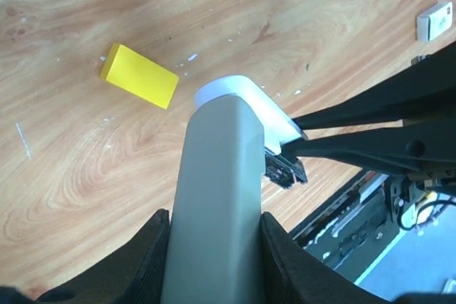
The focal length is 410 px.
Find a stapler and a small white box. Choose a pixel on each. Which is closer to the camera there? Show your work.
Stapler: at (215, 160), depth ≈ 14.0 cm
Small white box: at (435, 22), depth ≈ 48.9 cm
Compare the depths: 14.0 < 48.9
Closer to the camera: stapler
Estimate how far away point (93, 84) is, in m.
0.265
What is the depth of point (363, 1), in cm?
41.8
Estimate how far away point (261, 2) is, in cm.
33.5
